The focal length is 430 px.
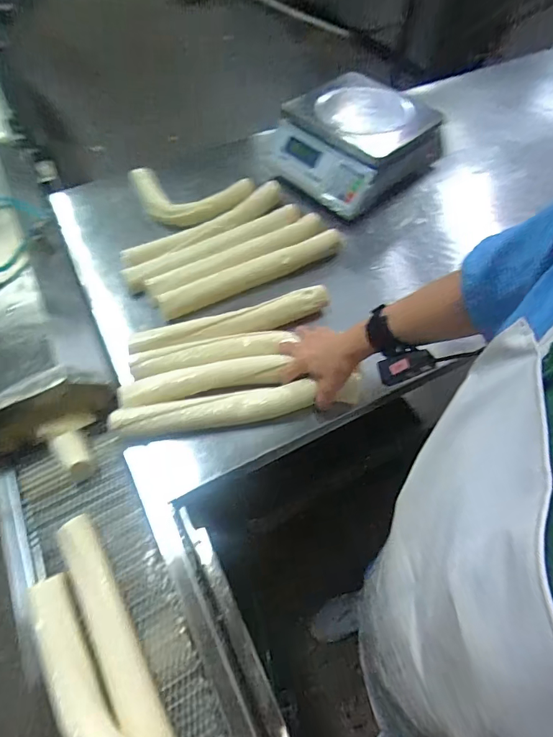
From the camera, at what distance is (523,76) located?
1213 millimetres

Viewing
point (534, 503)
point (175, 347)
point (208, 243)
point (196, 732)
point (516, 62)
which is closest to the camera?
point (534, 503)

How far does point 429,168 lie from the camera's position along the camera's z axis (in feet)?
3.42

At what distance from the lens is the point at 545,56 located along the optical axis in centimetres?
126.1

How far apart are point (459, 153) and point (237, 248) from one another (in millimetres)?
642

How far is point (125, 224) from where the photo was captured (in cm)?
94.7

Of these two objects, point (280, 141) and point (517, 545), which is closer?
point (517, 545)

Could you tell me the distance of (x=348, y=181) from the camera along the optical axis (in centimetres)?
92.4

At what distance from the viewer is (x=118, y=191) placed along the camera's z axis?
1025 millimetres

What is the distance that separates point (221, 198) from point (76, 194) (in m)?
0.35

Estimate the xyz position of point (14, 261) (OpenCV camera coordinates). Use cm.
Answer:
(-49.2, -20.0, 81.8)

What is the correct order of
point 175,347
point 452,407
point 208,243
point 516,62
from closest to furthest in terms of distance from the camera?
1. point 452,407
2. point 208,243
3. point 175,347
4. point 516,62

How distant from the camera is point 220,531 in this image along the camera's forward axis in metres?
0.66

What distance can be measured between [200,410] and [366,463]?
35.8cm

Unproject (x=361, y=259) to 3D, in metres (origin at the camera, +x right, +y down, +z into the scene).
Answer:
(0.176, -0.227, 0.904)

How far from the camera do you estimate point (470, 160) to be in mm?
1070

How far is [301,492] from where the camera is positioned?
699 mm

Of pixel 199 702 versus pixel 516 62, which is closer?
pixel 199 702

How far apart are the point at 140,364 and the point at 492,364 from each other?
0.87 meters

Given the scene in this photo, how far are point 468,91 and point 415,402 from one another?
3.348 ft

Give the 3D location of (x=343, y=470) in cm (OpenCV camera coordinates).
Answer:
(10.8, 16.5, 70.1)

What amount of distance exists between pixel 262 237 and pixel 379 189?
11.28 inches

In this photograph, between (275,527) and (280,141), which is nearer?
(275,527)
